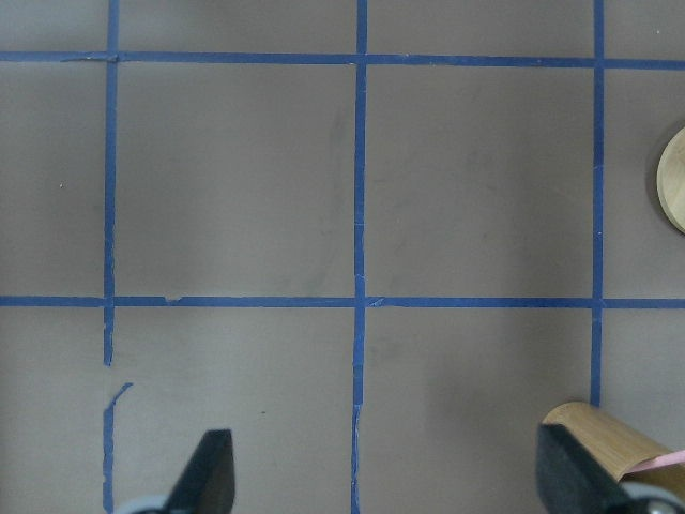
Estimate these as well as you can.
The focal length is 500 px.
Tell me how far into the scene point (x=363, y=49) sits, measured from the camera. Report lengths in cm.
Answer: Around 48.4 cm.
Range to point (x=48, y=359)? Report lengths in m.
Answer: Around 0.484 m.
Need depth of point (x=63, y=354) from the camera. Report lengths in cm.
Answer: Around 48.4 cm.
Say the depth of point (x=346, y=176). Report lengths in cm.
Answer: Around 48.6 cm.
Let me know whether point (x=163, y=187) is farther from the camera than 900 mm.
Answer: No.
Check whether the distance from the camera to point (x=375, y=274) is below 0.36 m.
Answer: No.
